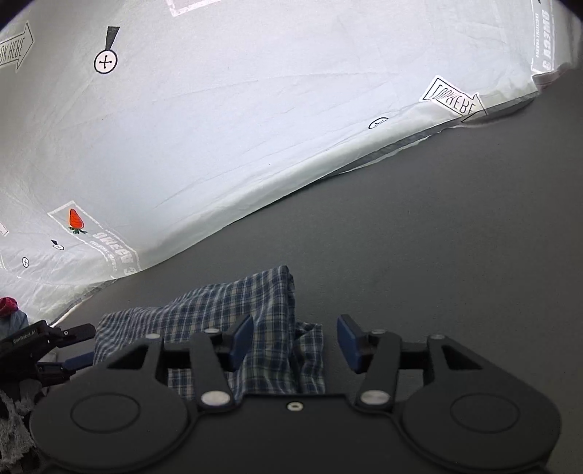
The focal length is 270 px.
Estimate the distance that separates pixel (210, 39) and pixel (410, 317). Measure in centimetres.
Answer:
About 29.7 centimetres, straight-line.
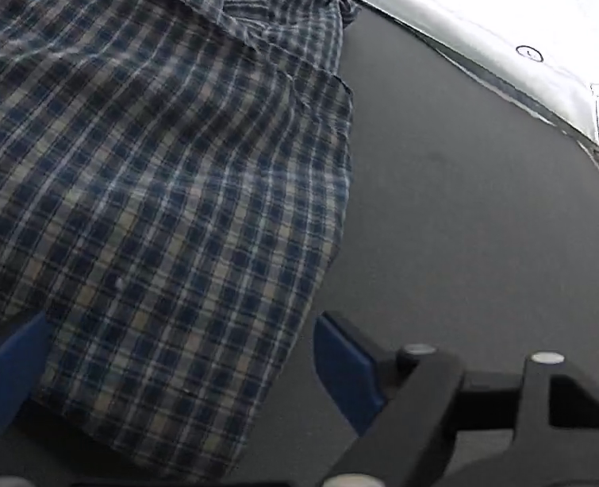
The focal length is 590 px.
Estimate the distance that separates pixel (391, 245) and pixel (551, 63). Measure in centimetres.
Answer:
About 32.2 centimetres, straight-line.
